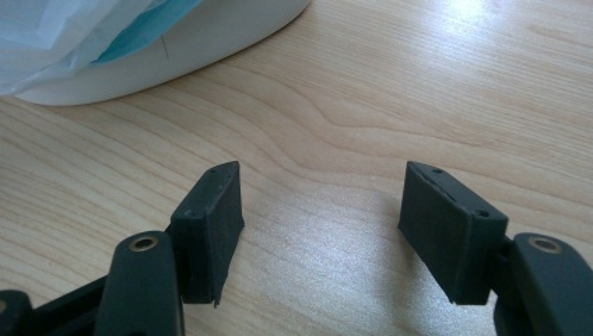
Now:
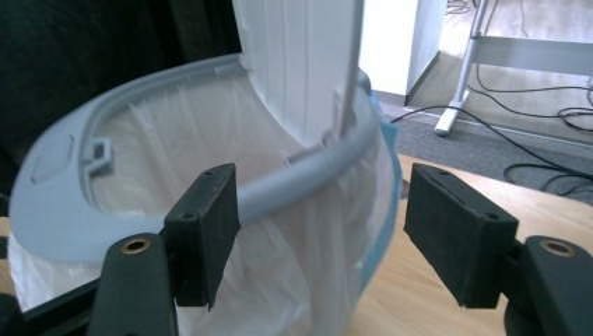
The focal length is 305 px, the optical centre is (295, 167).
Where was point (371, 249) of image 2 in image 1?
out of view
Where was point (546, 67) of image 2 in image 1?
out of view
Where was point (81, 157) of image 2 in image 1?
out of view
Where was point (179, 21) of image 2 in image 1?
out of view
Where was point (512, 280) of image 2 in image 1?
on the gripper
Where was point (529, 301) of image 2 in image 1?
on the gripper
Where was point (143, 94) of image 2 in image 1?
out of view
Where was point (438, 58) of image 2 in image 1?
out of view
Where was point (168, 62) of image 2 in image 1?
out of view
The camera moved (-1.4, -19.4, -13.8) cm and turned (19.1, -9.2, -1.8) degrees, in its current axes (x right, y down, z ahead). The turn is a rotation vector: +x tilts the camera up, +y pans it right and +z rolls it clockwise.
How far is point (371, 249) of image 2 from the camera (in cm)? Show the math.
Match in image 1: out of view, so can't triangulate
Estimated depth ≈ 21.5 cm
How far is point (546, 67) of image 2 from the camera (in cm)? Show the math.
Match in image 1: out of view, so can't triangulate
Estimated depth ≈ 146.7 cm
